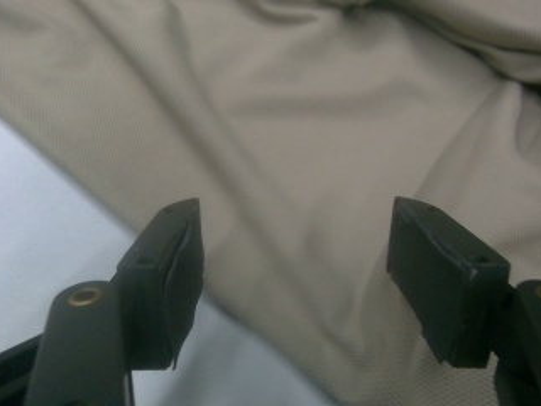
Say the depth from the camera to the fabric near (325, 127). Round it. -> 15 centimetres
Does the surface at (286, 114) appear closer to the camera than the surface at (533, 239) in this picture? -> no
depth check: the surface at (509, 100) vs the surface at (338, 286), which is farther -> the surface at (509, 100)
